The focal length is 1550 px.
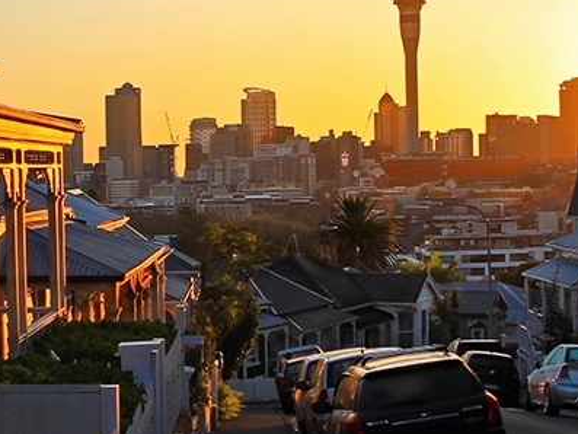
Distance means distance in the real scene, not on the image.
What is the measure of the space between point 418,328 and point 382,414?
6132 cm

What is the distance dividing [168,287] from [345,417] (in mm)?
42742

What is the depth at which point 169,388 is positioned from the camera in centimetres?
1882

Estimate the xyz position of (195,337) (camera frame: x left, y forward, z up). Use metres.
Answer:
(1.68, 27.79, -2.15)

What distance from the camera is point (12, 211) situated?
17.1 meters

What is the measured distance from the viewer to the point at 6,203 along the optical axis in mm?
17231

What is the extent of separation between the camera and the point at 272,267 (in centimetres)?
7530

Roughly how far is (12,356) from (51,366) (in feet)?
5.72

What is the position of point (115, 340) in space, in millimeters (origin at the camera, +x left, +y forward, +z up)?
(2120, 18889, -1504)

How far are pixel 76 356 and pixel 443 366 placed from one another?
4.28 meters

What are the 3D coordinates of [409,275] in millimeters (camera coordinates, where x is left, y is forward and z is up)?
(-5902, 77401, -2897)

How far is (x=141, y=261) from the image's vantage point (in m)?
25.0

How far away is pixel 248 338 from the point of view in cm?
5540

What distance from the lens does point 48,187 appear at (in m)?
18.6

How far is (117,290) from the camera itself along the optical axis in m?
23.9

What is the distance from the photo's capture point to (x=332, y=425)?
16983mm
